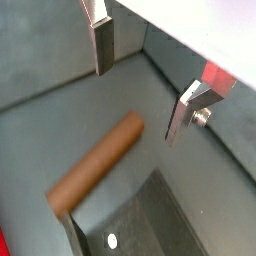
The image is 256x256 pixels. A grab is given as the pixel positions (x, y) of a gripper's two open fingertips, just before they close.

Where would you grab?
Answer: [[90, 146], [113, 178]]

